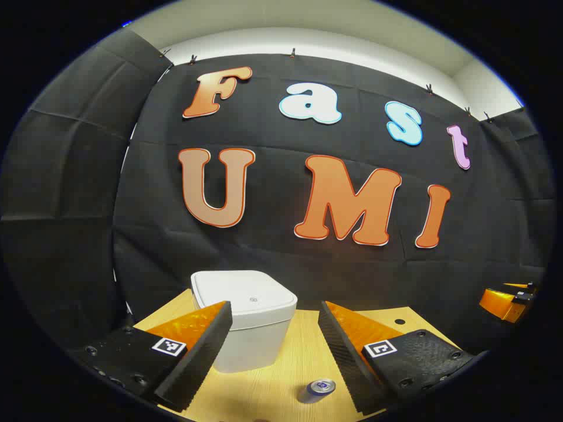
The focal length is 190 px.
camera distance: the smooth flat lid at pixel x=242, y=292 less than the spot at pixel x=428, y=258? Yes or no?
Yes
I want to know how far the garbage bin at pixel x=246, y=319 is from the camera.
29.4 centimetres
Note to self: check how much farther the spot at pixel x=124, y=181 is from the camera than the wooden worktop at pixel x=299, y=351.
12.7 centimetres
Roughly how far is the garbage bin at pixel x=246, y=319 from the wooden worktop at pixel x=299, y=351 in the actual scene?
33.9 centimetres
Tell me the distance from the viewpoint to the spot at pixel x=325, y=142.
60.9 centimetres
please estimate depth for the spot at pixel x=162, y=222
65.7 centimetres
